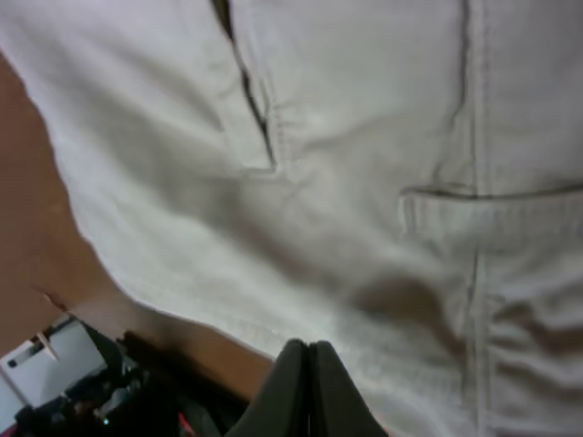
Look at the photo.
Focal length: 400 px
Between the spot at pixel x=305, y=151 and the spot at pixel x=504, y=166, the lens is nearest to the spot at pixel x=504, y=166.
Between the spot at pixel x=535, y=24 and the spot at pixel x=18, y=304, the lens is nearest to the spot at pixel x=535, y=24.
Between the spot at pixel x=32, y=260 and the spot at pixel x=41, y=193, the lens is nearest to the spot at pixel x=41, y=193.
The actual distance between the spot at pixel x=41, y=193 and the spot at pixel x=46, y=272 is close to thirty-four centimetres.
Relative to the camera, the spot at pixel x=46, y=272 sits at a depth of seventy-eight centimetres.
